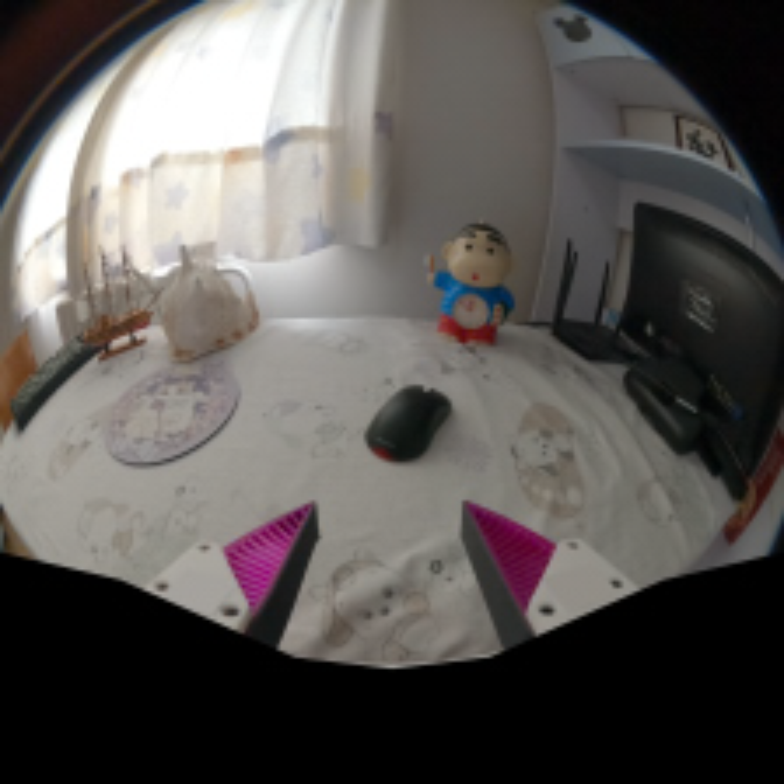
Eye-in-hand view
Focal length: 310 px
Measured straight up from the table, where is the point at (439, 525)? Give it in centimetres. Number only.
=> 0.0
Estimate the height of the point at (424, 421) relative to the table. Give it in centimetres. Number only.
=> 2.0
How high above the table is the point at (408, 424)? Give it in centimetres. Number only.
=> 2.2
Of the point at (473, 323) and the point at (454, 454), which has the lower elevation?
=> point at (454, 454)
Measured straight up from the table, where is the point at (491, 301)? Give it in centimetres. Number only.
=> 8.9
